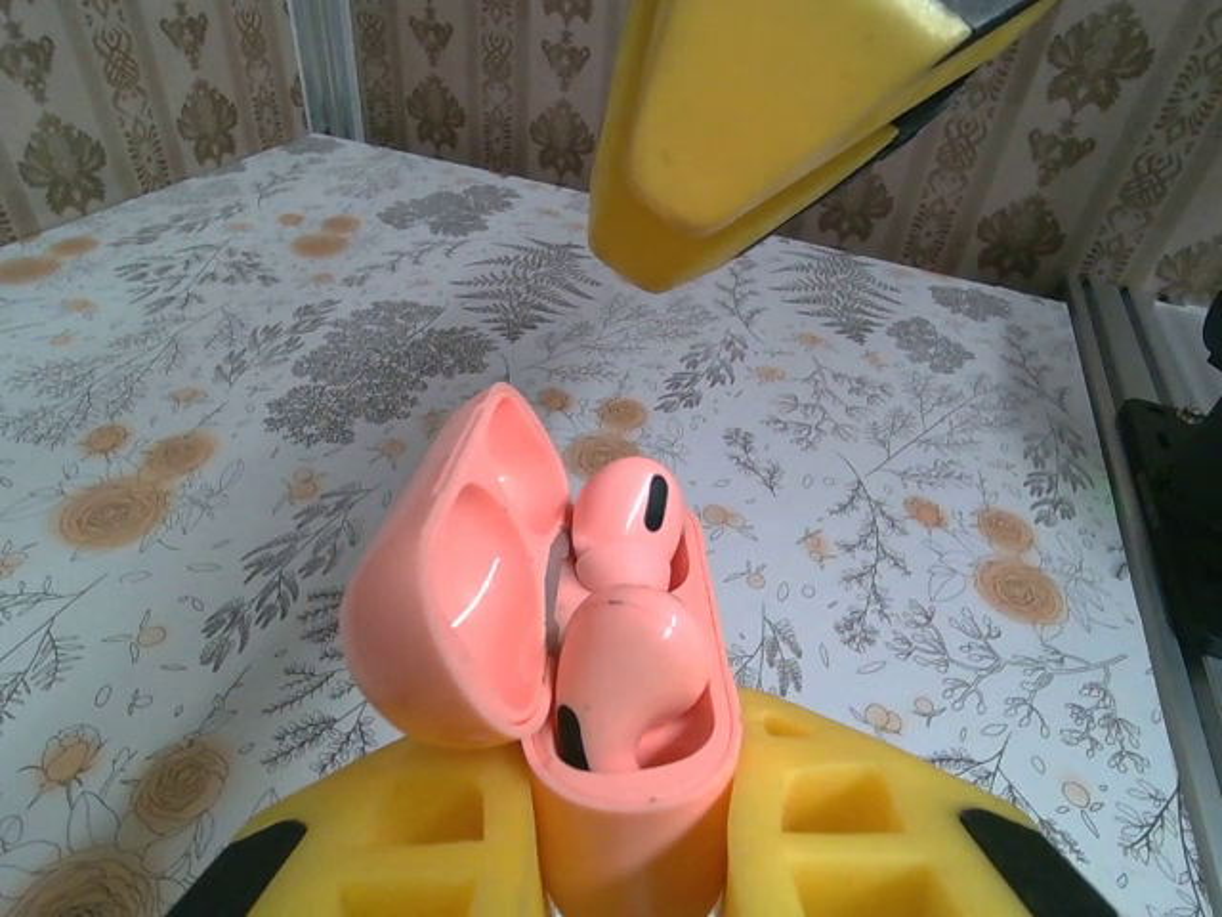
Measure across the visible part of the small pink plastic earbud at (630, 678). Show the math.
Real size ≈ 1.5 cm
Endpoints: (556, 678), (709, 678)
Size in pixels = 709 - 556 = 153 px
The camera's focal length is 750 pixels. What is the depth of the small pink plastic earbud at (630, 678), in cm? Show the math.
Distance = focal length × real size / size in pixels = 750 × 1.5 / 153 = 7.4 cm
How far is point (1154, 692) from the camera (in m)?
0.29
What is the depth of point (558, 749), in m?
0.07
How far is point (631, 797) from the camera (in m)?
0.06
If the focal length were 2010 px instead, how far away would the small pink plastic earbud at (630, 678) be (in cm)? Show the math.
Distance = focal length × real size / size in pixels = 2010 × 1.5 / 153 = 19.7 cm
